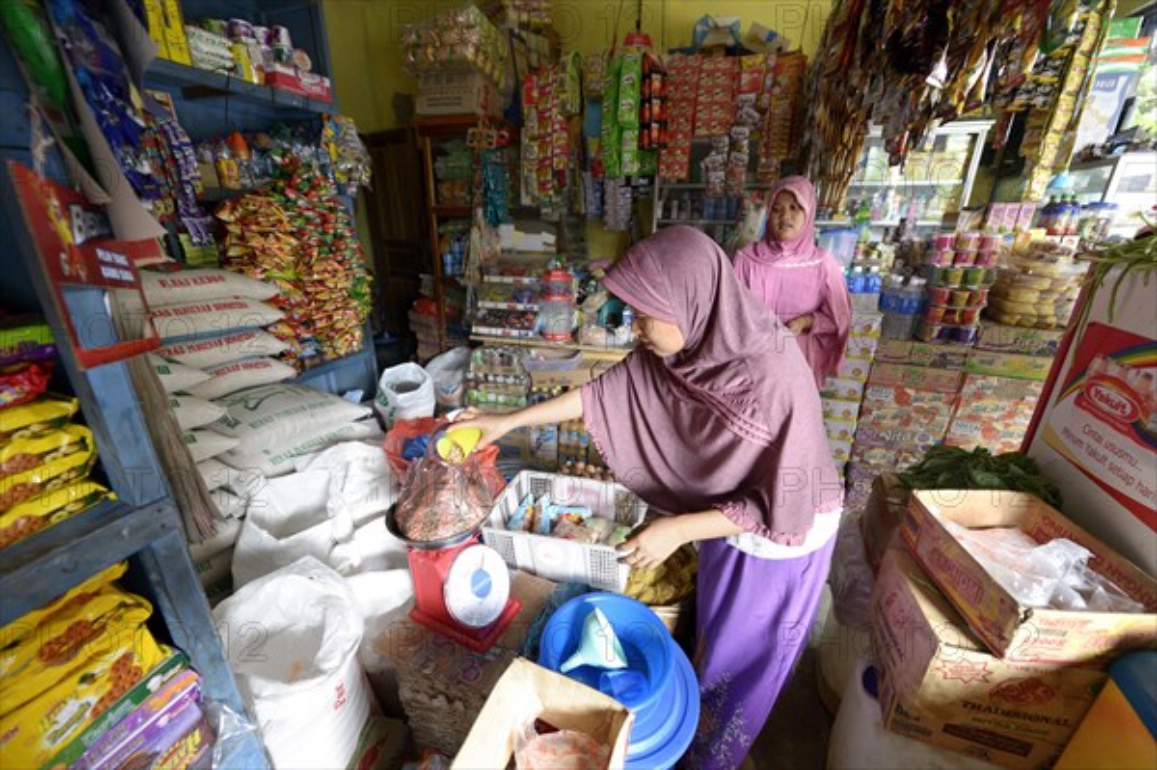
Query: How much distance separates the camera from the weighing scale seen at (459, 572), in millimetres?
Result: 1029 mm.
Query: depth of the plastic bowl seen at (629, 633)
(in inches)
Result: 37.9 in.
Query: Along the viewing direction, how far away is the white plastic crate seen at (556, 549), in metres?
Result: 1.225 m.
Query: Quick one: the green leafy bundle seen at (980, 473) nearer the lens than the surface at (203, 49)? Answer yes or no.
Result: Yes.
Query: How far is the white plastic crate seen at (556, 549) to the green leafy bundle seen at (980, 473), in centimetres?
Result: 88.5 cm.
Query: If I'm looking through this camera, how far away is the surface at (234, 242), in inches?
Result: 62.8 in.
